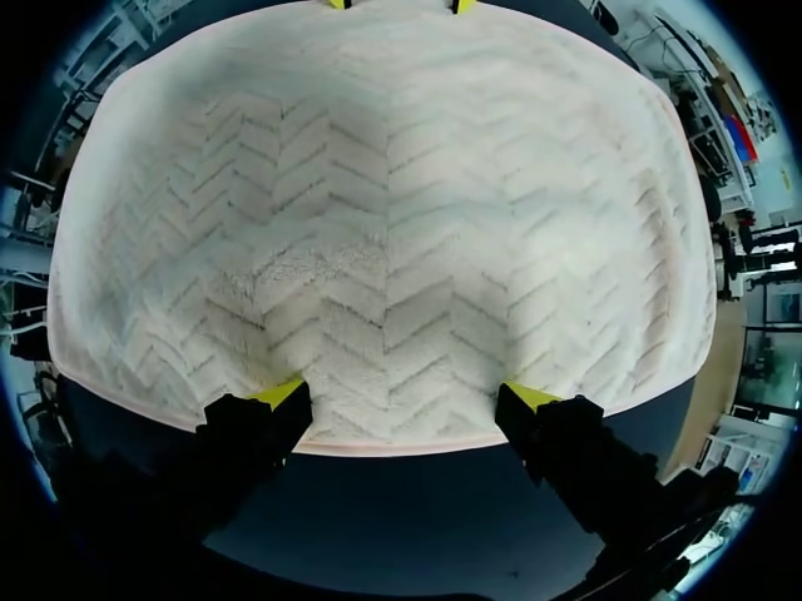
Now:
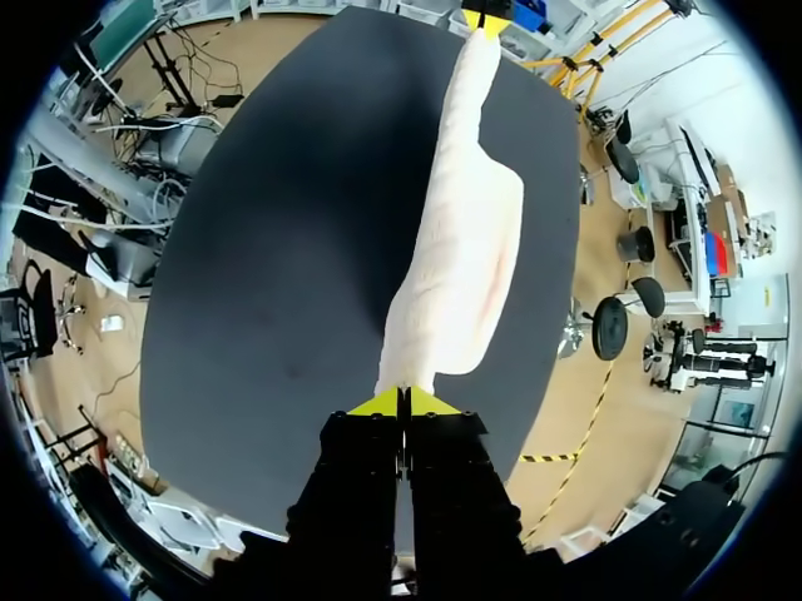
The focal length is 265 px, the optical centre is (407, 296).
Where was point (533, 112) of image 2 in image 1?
out of view
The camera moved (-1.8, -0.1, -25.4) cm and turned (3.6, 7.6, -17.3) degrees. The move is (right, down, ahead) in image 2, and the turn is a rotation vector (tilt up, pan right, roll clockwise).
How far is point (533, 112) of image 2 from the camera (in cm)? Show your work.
Same point in image 1: out of view, so can't triangulate
Depth by eye: about 44.2 cm
